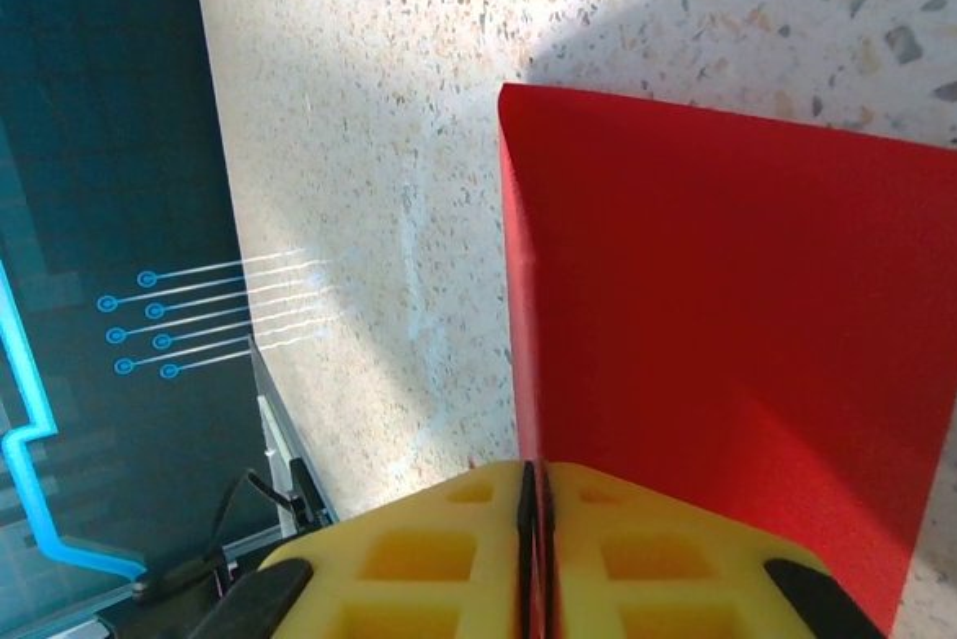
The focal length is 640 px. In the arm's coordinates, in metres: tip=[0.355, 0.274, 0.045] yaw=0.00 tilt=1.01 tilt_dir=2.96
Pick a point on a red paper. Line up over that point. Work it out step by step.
Red paper: pixel (745, 294)
Where the gripper would land: (692, 423)
Offset right in the picture ≈ 0.008 m
Offset up in the picture ≈ 0.026 m
Picture right, in the arm's axes = (cos(yaw), sin(yaw)) = (cos(0.00), sin(0.00)) = (1.000, 0.000)
Picture up, in the arm's axes = (-sin(yaw), cos(yaw)) = (0.000, 1.000)
Move = offset right × picture right + offset up × picture up = 0.008 × (1.000, 0.000) + 0.026 × (0.000, 1.000) = (0.008, 0.026) m
New position = tip + move = (0.355, 0.274) + (0.008, 0.026) = (0.363, 0.300) m
Length of the move = √(0.008² + 0.026²) = 0.027 m
Already lined up (within 0.02 m)? 0.027 ≥ 0.02, so no
